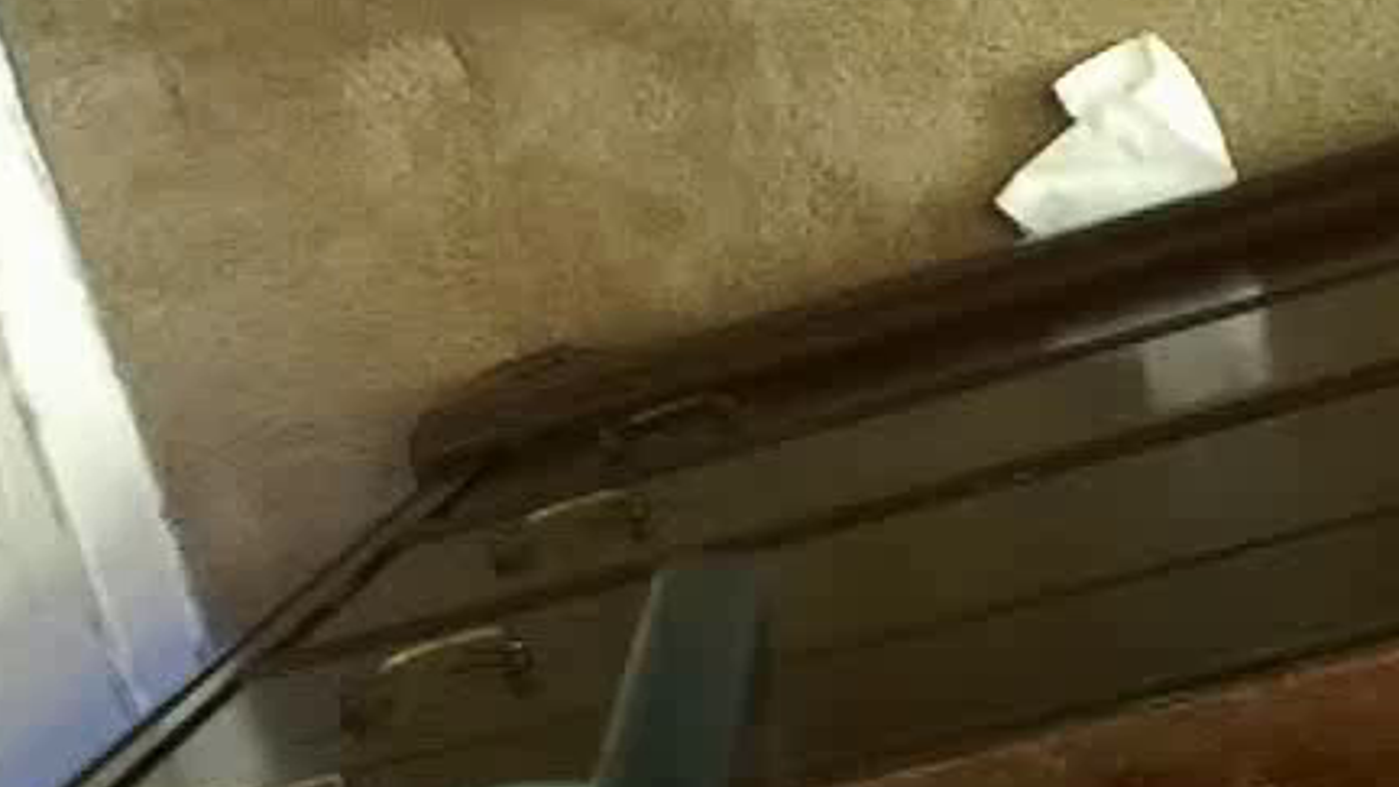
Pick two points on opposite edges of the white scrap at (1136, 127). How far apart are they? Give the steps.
Actual size ≈ 10.9 cm
Edge pixels: (1020, 166), (1210, 103)
Size in the image = √((1210 - 1020)² + (166 - 103)²) = 200 px
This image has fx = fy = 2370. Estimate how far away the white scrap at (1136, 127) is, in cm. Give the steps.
Distance = focal length × actual size / size in the image = 2370 × 10.9 / 200 = 129.2 cm
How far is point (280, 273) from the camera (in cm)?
137.8
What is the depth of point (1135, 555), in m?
0.707
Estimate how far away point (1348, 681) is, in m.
0.536
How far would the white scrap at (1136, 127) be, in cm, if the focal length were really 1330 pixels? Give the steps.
Distance = focal length × actual size / size in the image = 1330 × 10.9 / 200 = 72.5 cm
